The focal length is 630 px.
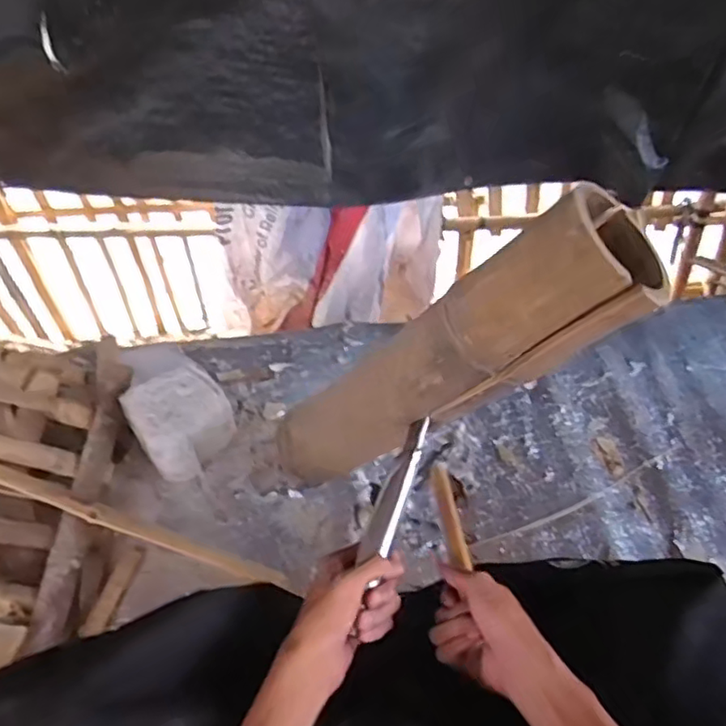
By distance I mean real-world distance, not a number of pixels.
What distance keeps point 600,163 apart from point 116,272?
128.1cm

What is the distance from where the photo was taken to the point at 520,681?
50.6 cm

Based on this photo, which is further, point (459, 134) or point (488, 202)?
point (488, 202)

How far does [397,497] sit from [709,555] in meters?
0.435

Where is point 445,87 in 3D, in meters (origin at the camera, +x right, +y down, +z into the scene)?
(0.158, -0.515, 1.181)

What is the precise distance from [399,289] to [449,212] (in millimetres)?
236

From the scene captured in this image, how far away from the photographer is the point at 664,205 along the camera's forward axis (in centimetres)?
158.2

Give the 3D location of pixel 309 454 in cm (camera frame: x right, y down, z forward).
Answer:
(-6.1, 10.9, 76.0)

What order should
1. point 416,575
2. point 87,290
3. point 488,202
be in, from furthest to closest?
point 87,290, point 488,202, point 416,575

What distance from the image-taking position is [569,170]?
1.312 m

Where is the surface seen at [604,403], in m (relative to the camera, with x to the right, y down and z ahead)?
(0.363, 0.060, 0.906)

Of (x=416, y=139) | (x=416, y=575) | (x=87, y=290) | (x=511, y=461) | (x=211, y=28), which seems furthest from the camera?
(x=87, y=290)

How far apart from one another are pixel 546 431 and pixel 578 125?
692 mm

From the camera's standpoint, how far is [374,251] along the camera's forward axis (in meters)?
1.495

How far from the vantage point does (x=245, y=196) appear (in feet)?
4.579

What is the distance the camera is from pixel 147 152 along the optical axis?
129.9 centimetres

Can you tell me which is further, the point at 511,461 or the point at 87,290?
the point at 87,290

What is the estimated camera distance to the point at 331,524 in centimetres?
79.8

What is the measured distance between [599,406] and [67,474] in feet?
2.376

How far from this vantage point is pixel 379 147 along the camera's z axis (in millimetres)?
1258

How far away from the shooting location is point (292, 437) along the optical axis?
30.54 inches

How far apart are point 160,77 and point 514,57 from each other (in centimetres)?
64.2

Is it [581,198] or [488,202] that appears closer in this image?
[581,198]
